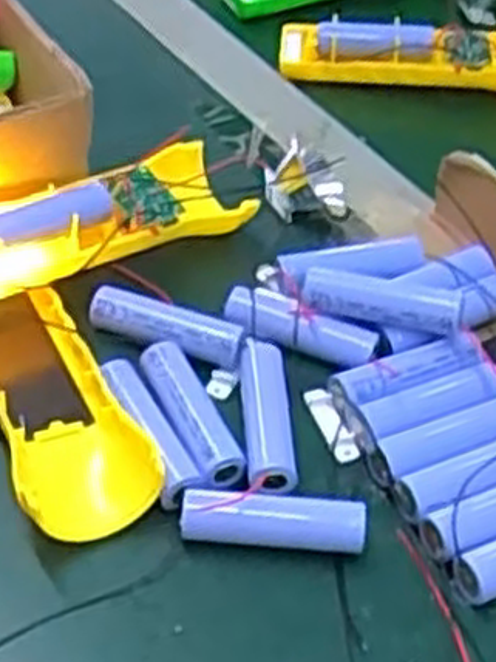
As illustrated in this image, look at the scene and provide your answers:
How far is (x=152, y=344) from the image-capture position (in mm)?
460

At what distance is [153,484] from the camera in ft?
1.331

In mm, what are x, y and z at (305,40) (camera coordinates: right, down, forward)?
(33, -165, 642)

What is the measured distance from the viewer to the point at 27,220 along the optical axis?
0.465 m

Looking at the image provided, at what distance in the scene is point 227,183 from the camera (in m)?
0.504

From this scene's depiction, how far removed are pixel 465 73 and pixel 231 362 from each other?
0.257 meters

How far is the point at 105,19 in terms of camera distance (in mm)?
690

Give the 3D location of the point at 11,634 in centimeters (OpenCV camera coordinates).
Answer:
(-7.9, 10.1, 37.8)

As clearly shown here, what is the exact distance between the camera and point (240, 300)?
475 mm

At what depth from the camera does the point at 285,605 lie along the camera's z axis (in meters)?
0.393

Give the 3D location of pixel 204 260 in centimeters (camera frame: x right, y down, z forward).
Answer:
(-2.0, -3.3, 52.8)

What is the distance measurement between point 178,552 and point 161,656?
41mm

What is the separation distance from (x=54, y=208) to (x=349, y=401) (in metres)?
0.146

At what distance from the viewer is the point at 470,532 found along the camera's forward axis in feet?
1.326

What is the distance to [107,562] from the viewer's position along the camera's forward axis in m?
0.401

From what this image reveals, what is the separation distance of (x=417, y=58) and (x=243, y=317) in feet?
0.755
